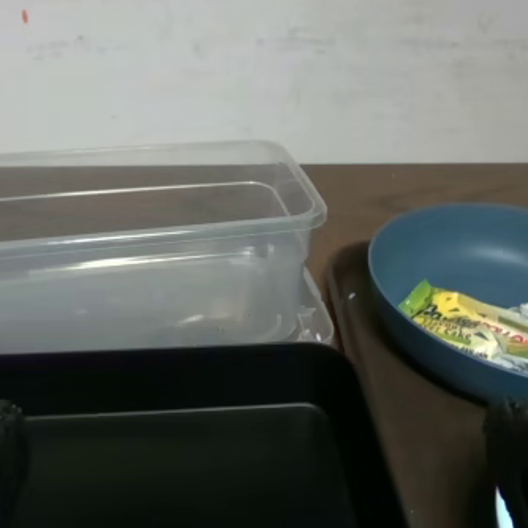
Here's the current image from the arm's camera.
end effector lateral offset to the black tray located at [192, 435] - 3 cm left.
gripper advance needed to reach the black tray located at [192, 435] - 14 cm.
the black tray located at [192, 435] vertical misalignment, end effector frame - 15 cm down.
